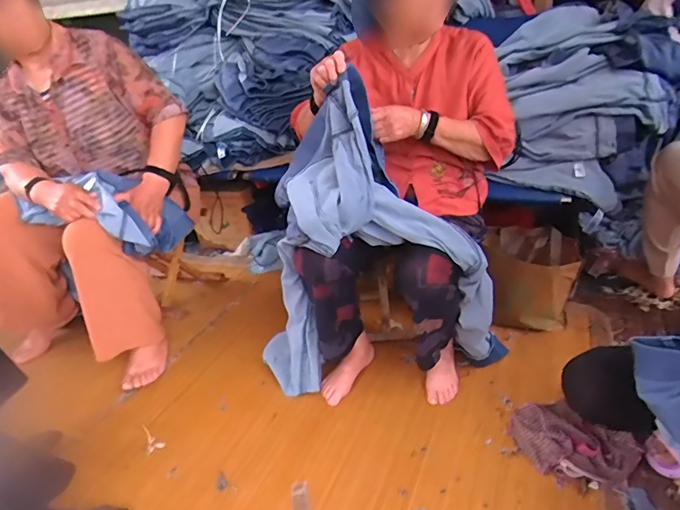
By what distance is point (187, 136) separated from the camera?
1729mm

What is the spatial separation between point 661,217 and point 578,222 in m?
0.36

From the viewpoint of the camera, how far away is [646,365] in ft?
2.04

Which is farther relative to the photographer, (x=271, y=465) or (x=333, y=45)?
(x=333, y=45)

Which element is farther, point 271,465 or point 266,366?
point 266,366

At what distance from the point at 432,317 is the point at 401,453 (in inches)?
12.10

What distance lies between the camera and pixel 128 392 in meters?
1.29

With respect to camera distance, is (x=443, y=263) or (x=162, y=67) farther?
(x=162, y=67)

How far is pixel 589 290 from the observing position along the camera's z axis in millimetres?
1439

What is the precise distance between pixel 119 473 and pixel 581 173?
4.330ft

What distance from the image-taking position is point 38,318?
1.40m

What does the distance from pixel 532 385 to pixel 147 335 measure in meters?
1.06

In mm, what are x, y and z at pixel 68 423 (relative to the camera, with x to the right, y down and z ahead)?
(-686, 427, 1235)

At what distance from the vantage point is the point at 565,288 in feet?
3.87

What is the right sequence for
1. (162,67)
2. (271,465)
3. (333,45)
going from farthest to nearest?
(162,67), (333,45), (271,465)

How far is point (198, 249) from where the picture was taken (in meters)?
2.06

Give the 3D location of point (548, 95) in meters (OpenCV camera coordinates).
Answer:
(0.543, -0.414, 1.182)

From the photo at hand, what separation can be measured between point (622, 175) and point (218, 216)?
126.4 cm

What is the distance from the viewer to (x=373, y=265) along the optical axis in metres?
1.32

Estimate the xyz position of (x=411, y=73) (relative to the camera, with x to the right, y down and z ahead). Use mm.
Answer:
(167, -422, 1085)

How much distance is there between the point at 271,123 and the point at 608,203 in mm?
1045

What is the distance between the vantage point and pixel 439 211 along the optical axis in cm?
111.9

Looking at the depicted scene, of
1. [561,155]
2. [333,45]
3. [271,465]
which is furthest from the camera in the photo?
[333,45]
